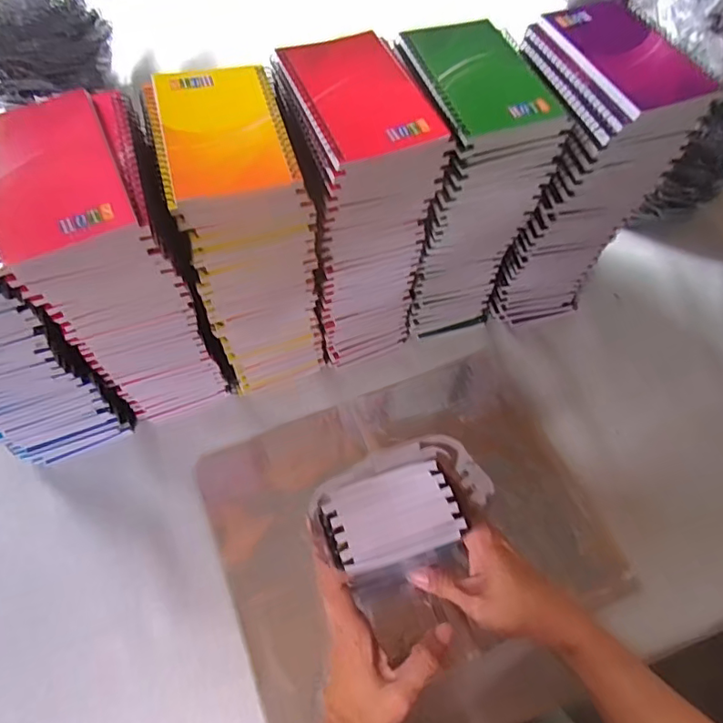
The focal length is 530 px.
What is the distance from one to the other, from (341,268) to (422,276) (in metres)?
0.101

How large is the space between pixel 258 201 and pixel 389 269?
15.1 cm

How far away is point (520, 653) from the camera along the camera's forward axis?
0.453 m

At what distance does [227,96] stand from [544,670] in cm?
52.4

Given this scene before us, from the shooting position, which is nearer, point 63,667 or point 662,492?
point 63,667

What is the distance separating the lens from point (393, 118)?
1.196 feet

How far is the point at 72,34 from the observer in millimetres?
641

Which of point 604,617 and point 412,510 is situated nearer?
point 412,510

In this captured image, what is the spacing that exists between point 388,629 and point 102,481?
295 mm

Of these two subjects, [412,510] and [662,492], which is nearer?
[412,510]

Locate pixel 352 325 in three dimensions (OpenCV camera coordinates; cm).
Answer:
(-0.9, -3.6, 53.1)

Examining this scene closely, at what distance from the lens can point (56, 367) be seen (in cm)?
39.6

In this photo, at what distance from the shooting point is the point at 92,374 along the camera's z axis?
1.422ft

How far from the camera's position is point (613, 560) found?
0.479 m

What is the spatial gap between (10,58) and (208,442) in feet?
1.718

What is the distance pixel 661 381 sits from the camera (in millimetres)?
583

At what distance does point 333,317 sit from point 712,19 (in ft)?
1.414

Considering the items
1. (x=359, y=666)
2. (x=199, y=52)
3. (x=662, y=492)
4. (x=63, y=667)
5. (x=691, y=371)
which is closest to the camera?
(x=359, y=666)

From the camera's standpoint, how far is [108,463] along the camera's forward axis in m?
0.511

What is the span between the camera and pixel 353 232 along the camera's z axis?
0.416 m

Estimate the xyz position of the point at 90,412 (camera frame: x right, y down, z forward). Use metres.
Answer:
(-0.234, 0.044, 0.461)

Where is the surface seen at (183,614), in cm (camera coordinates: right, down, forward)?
(-15.1, 21.5, 45.4)

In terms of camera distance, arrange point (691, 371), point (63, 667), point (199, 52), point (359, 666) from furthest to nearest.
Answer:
point (199, 52), point (691, 371), point (63, 667), point (359, 666)
